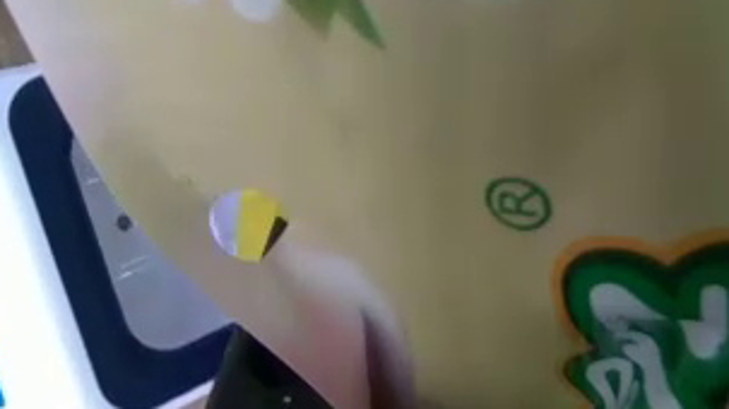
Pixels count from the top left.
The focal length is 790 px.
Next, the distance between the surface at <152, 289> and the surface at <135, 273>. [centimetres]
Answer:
0.5
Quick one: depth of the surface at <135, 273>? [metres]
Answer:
0.175
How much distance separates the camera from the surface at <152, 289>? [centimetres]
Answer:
17.7
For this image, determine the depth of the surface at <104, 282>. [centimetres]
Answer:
17.2
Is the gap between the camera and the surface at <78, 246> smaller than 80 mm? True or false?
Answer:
False
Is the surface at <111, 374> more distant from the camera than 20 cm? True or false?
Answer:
False
